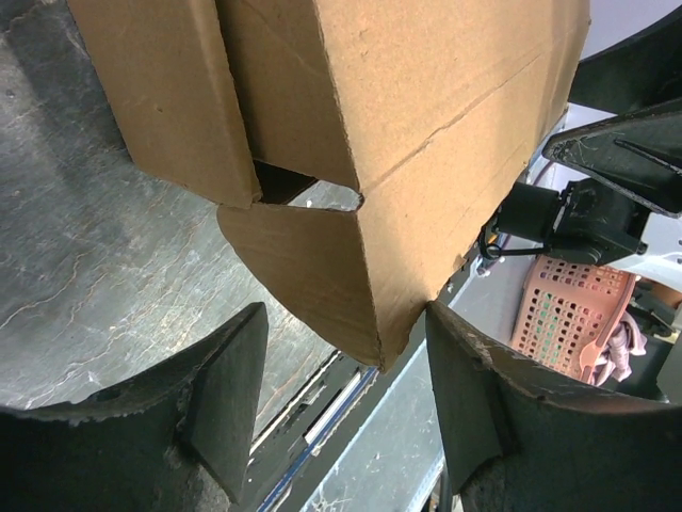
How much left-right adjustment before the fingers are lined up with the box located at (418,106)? 2cm right
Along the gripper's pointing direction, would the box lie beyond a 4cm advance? No
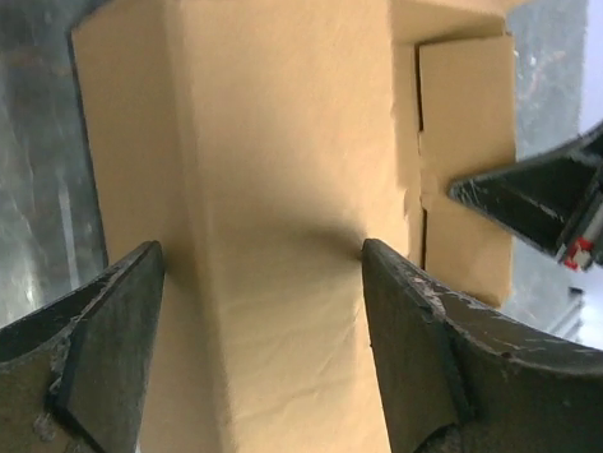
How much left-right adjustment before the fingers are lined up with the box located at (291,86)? 1cm right
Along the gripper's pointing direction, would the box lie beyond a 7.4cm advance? No
